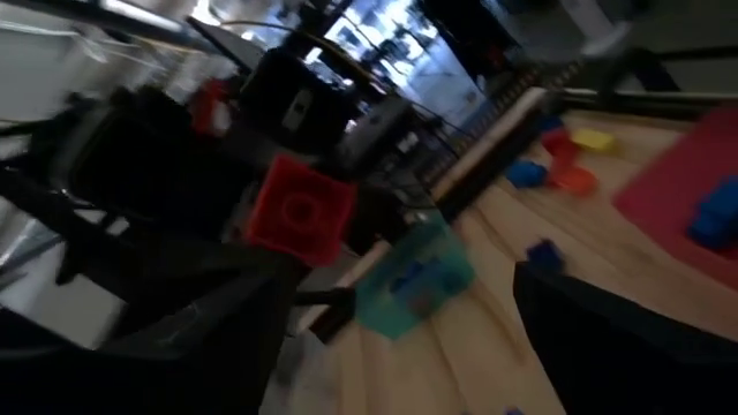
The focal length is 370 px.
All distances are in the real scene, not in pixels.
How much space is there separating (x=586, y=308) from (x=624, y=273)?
341 mm

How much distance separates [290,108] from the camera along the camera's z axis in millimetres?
215

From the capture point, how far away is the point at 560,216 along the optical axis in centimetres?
47.1

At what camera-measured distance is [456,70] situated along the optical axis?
3897 millimetres

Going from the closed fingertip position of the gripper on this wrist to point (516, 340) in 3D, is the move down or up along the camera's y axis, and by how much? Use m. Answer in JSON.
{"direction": "down", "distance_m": 0.121}

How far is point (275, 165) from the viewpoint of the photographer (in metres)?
0.13

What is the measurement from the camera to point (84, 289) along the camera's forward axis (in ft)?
12.50

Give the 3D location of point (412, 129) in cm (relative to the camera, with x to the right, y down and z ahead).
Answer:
(11.3, -22.3, 104.9)

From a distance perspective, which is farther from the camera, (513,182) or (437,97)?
(437,97)

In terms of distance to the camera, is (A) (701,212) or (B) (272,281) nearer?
(B) (272,281)

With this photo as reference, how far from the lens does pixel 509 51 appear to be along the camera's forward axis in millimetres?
3657

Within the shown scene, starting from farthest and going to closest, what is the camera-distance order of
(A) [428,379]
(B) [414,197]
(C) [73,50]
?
(C) [73,50] > (B) [414,197] > (A) [428,379]

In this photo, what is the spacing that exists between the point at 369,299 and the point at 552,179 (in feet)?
1.09

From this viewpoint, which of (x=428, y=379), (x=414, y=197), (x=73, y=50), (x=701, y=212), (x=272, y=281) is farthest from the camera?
(x=73, y=50)

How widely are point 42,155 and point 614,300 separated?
0.901 ft

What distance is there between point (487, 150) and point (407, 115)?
0.33m

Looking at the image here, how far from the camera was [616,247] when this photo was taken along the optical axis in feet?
1.24

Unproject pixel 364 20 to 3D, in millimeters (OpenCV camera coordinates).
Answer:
(-74, -1981, 3895)

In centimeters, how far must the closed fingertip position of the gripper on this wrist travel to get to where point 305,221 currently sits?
4.5

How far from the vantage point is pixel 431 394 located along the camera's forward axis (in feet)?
1.42

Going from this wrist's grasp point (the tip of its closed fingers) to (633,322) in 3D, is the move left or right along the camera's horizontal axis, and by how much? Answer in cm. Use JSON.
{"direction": "right", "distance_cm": 3.7}

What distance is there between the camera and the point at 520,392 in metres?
0.35

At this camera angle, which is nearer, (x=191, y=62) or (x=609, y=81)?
(x=609, y=81)

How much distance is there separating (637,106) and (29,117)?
4.37 m

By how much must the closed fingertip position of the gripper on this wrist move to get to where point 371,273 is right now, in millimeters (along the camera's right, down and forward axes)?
(-11, 93, 539)

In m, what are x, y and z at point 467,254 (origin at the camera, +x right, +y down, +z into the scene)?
(0.147, 0.069, 0.574)

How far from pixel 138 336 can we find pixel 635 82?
2.158ft
